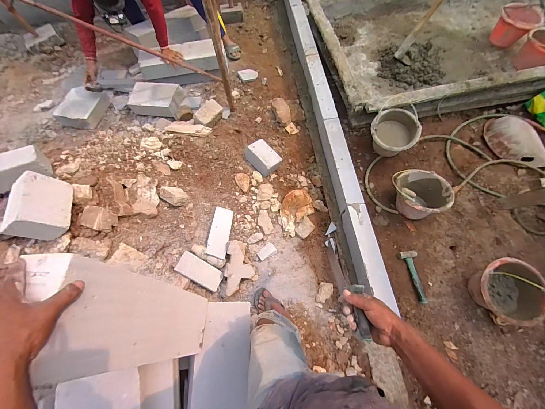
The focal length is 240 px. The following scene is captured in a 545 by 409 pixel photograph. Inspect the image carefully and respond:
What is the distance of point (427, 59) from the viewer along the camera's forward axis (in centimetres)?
199.4

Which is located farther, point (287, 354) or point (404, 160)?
point (404, 160)

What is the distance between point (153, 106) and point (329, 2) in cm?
188.1

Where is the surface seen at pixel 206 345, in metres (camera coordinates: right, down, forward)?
(-0.243, 0.518, 0.865)

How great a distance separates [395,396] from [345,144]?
1.416 meters

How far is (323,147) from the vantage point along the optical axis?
1659 millimetres

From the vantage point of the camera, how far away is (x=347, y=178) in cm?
142.4

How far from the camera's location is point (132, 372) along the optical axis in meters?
0.710

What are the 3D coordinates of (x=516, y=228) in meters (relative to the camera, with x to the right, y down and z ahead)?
(1.563, 0.151, 1.509)

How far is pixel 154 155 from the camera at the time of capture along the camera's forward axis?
4.005 ft

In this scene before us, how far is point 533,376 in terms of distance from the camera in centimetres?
123.0

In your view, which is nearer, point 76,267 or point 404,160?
point 76,267

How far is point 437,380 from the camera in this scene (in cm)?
39.1

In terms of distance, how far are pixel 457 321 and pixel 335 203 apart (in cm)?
92.9

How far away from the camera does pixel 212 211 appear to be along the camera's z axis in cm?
130.3

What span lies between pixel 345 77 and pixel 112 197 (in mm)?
1660

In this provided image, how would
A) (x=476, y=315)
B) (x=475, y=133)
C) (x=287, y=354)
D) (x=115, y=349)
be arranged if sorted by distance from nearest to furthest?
(x=115, y=349)
(x=287, y=354)
(x=476, y=315)
(x=475, y=133)

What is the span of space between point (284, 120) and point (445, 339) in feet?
5.544

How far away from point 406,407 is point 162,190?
1624mm

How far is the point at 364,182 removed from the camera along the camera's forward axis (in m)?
1.667

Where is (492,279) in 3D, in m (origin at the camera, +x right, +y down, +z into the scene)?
(1.229, 0.419, 1.317)

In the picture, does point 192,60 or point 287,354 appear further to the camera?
point 192,60

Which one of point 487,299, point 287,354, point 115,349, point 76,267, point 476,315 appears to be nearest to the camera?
point 76,267
